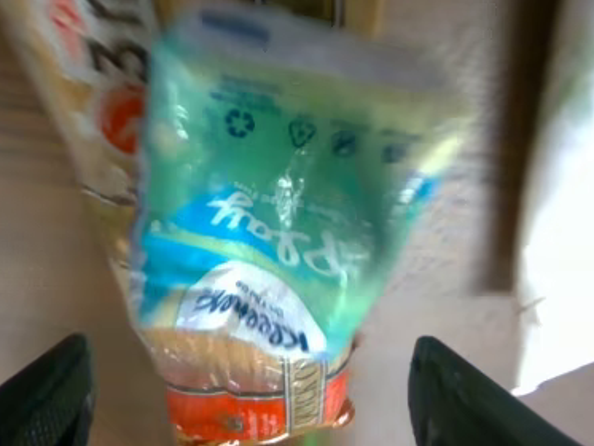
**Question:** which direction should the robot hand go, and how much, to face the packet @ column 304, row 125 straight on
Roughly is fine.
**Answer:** 9 mm to the right, 44 mm up

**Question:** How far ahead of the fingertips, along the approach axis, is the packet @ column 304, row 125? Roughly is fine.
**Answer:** 7 mm

